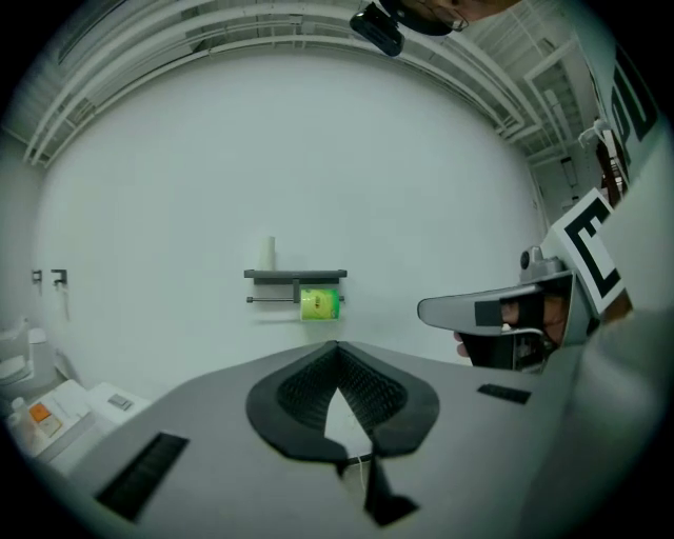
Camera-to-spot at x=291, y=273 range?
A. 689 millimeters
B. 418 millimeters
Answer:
B.
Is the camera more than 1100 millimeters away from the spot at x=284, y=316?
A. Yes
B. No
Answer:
B.
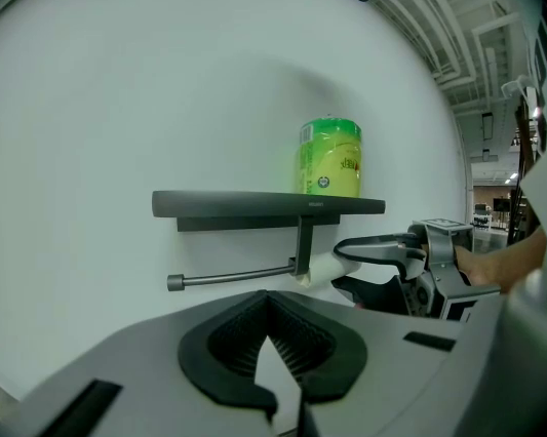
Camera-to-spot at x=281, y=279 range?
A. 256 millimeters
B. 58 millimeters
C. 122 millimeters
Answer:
A.
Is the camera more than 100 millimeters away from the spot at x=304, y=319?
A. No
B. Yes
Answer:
A.
